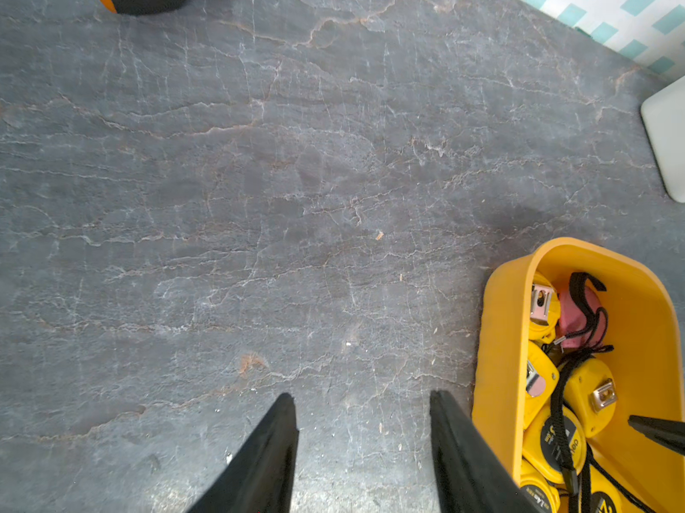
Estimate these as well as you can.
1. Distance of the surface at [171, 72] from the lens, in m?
0.239 m.
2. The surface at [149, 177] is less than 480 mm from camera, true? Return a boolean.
True
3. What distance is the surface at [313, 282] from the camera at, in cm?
About 23.6 cm.
